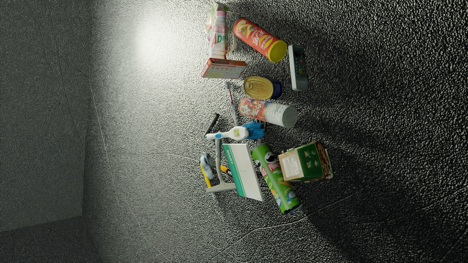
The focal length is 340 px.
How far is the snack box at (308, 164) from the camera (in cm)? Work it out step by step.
Opposite edges: (282, 172), (329, 159)
Physical size across the view ~ 14.2 cm
Apparent size = sqrt((329 - 282)**2 + (172 - 159)**2) = 49 px
Depth = focal length * physical size / apparent size = 340 * 14.2 / 49 = 98.5 cm
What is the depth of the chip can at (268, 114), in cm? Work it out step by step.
Opposite edges: (240, 102), (297, 119)
Physical size across the view ~ 19.6 cm
Apparent size = sqrt((297 - 240)**2 + (119 - 102)**2) = 59 px
Depth = focal length * physical size / apparent size = 340 * 19.6 / 59 = 112.9 cm
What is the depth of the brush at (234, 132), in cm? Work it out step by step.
Opposite edges: (204, 136), (264, 129)
Physical size across the view ~ 22.2 cm
Apparent size = sqrt((264 - 204)**2 + (136 - 129)**2) = 60 px
Depth = focal length * physical size / apparent size = 340 * 22.2 / 60 = 125.8 cm
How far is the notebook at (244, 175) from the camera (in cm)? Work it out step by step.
Opposite edges: (234, 143), (251, 198)
Physical size across the view ~ 20.4 cm
Apparent size = sqrt((251 - 234)**2 + (198 - 143)**2) = 58 px
Depth = focal length * physical size / apparent size = 340 * 20.4 / 58 = 119.6 cm
